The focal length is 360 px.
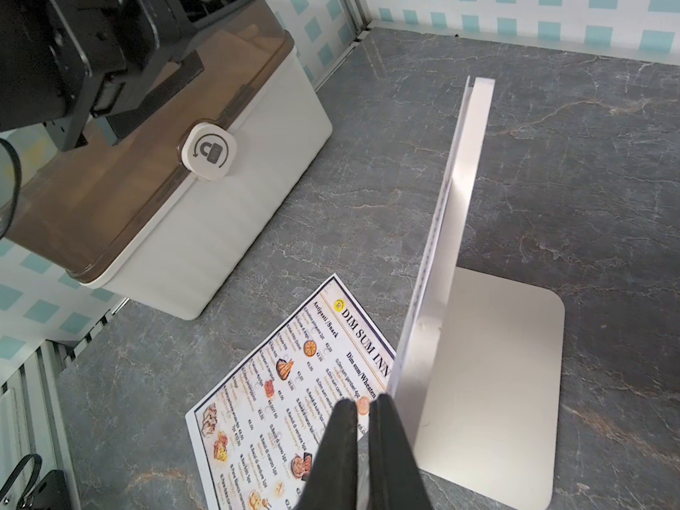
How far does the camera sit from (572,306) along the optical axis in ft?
0.928

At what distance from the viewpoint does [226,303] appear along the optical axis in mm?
452

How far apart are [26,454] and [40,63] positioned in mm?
520

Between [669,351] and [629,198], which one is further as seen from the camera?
[629,198]

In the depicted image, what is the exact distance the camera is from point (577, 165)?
332 millimetres

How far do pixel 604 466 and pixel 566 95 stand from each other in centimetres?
33.5

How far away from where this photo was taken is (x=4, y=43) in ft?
0.431

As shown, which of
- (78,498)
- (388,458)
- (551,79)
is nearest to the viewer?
(388,458)

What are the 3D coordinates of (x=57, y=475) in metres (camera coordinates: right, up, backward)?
(-0.308, -0.224, -0.435)

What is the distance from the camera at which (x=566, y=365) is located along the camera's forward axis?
0.269m

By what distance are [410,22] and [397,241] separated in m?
0.429

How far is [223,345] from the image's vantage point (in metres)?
0.425

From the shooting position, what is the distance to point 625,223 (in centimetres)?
29.1

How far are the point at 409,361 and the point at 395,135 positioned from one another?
1.316 feet

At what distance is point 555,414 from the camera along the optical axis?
0.843 feet

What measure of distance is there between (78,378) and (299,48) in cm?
57.9

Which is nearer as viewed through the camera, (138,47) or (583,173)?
(138,47)

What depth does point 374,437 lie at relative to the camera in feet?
0.284

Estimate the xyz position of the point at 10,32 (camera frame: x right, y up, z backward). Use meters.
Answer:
(-0.119, 0.076, -0.132)

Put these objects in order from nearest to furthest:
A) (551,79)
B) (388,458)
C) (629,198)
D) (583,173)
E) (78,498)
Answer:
(388,458) < (629,198) < (583,173) < (551,79) < (78,498)

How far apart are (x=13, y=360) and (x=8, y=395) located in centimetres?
4.4

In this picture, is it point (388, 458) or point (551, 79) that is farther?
point (551, 79)

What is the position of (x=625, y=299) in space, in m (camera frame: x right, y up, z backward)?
(0.224, -0.032, -0.269)
